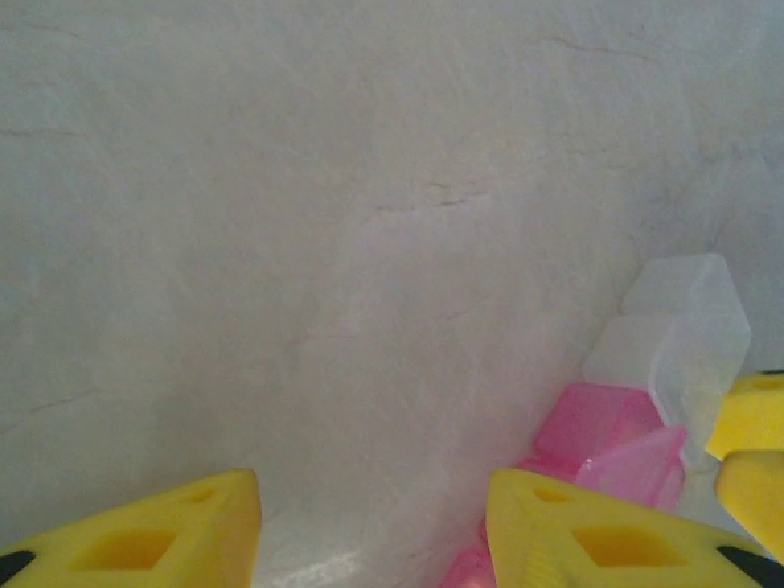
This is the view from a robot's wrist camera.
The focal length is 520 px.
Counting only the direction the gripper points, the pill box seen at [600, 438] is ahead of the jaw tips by 0.034 metres.
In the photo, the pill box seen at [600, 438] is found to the right of the gripper.
